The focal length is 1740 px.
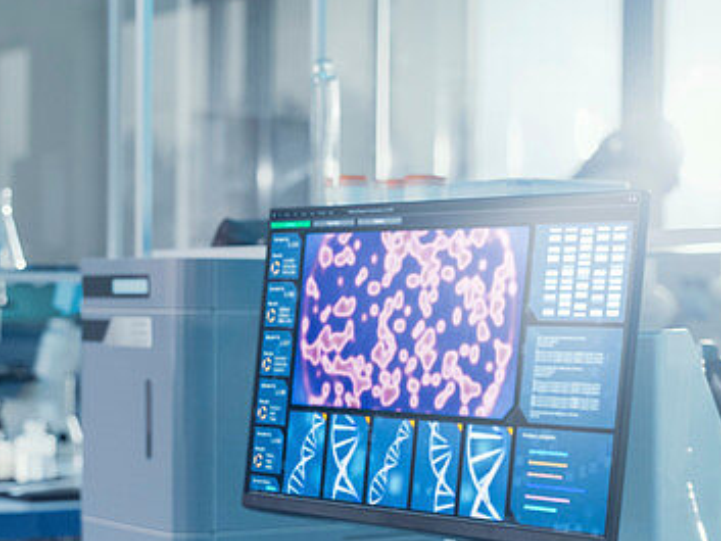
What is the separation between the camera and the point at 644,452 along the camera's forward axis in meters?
1.63

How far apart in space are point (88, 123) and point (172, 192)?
1.37 ft

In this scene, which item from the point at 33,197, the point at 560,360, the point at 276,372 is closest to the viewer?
the point at 560,360

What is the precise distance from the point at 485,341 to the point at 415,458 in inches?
5.3

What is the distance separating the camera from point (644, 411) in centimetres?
163

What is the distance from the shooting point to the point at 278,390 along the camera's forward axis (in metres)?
1.84

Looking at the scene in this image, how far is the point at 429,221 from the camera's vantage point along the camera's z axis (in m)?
1.69

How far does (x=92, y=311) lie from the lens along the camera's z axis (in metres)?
2.34

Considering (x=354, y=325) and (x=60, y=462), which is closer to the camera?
(x=354, y=325)

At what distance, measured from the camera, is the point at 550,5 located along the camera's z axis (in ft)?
22.2

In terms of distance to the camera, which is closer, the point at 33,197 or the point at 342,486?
the point at 342,486

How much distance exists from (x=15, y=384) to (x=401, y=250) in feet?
6.66

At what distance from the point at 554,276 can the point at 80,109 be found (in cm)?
530

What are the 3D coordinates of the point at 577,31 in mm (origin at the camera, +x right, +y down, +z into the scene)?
(812, -891, 6657)

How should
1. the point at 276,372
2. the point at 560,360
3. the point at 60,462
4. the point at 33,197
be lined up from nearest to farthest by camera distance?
the point at 560,360
the point at 276,372
the point at 60,462
the point at 33,197

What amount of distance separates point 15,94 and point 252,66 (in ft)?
3.06

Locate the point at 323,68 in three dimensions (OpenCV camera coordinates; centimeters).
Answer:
(-5, -27, 242)

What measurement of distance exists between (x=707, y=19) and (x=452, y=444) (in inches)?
191

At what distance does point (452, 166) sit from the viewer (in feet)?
23.1

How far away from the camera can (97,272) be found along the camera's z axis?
91.8 inches

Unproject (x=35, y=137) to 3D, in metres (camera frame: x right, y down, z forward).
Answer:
(-1.22, -0.50, 6.60)

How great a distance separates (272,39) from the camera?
6.92 m

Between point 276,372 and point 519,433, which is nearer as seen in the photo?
point 519,433
